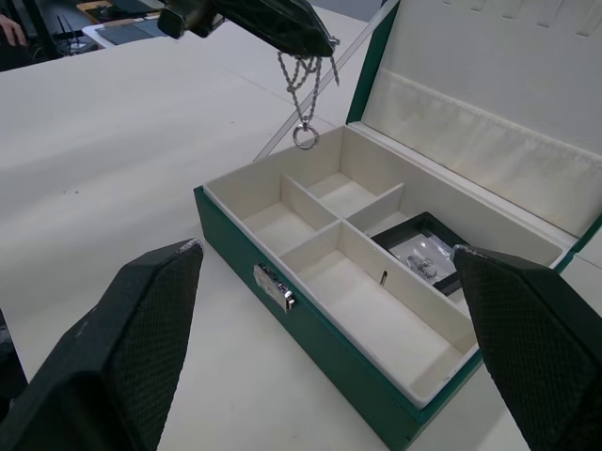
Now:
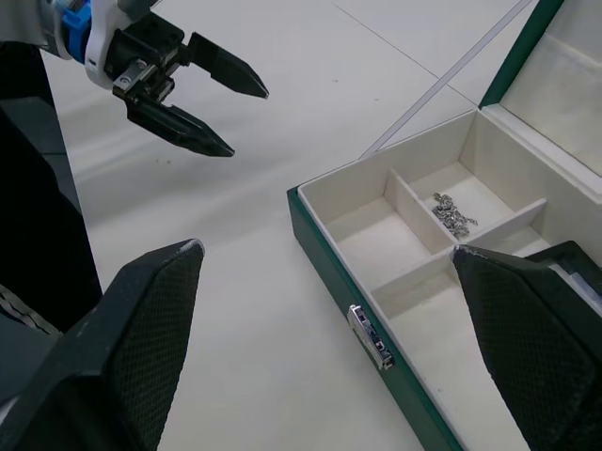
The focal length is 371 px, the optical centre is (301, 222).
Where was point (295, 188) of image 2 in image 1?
[201, 186]
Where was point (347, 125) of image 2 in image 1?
[246, 153]
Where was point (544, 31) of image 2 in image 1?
[378, 66]
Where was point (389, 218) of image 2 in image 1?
[287, 215]
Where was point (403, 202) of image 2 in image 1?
[296, 199]
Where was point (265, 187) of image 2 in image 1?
[175, 204]
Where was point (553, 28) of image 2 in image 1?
[383, 63]
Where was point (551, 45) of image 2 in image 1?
[385, 74]
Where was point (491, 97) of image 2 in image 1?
[353, 116]
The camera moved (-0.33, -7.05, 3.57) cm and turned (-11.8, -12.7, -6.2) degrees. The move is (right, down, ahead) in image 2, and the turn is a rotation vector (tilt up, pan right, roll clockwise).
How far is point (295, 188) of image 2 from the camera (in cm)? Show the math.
Match in image 1: (201, 186)
Lens distortion: small
With the camera's turn undone = (201, 186) rotated by (11.8, 12.7, 6.2) degrees = (292, 102)
Shift in y = 102 − 188 = -86 px
Pixels from centre = 102 − 222 = -120 px
Depth = (focal length × move down − pixels from centre × move ahead) ÷ shift = (371 × (-7.05) − (-120) × 3.57) ÷ (-86) = (-2615.55 − (-428.4)) ÷ (-86) = -2187.15 ÷ (-86) = 25.4 cm
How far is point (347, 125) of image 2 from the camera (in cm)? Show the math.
Match in image 1: (246, 153)
Lens distortion: small
With the camera's turn undone = (246, 153) rotated by (11.8, 12.7, 6.2) degrees = (341, 69)
Shift in y = 69 − 125 = -56 px
Pixels from centre = 69 − 222 = -153 px
Depth = (focal length × move down − pixels from centre × move ahead) ÷ shift = (371 × (-7.05) − (-153) × 3.57) ÷ (-56) = (-2615.55 − (-546.21)) ÷ (-56) = -2069.34 ÷ (-56) = 37.0 cm
